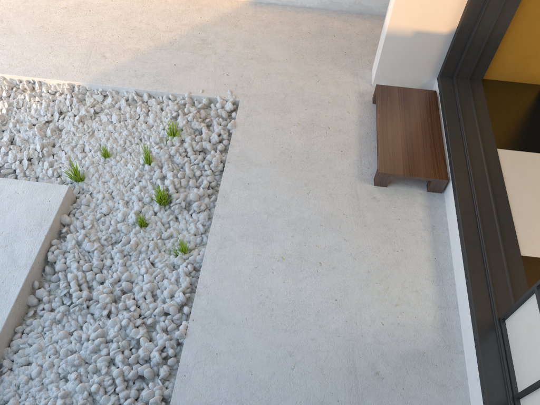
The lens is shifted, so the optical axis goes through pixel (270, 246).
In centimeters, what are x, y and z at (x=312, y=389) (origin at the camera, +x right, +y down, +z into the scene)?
(17, 56, 180)

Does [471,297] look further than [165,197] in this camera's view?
No

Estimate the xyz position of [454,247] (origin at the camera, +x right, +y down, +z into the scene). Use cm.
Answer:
(86, 0, 216)

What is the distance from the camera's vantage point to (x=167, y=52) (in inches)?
117

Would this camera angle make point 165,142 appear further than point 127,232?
Yes

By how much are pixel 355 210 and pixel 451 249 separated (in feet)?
1.59

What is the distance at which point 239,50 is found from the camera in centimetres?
301

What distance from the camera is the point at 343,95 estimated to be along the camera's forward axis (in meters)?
2.80

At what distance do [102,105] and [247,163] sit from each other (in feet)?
3.14

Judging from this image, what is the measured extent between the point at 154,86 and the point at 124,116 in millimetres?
296

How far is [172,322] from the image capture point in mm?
1955

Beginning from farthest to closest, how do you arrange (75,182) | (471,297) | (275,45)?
(275,45)
(75,182)
(471,297)

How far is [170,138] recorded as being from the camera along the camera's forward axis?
99.3 inches

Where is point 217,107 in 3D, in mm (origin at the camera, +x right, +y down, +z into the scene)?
(-311, -813, 2730)

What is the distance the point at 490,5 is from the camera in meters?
2.34

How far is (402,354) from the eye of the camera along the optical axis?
190 cm

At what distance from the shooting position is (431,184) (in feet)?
7.71

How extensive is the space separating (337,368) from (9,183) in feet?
5.76

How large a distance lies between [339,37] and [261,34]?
53cm

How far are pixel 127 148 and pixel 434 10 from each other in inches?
69.9

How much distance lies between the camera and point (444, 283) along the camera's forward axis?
6.86ft

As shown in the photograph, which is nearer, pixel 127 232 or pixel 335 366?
pixel 335 366

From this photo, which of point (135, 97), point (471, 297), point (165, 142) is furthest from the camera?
point (135, 97)
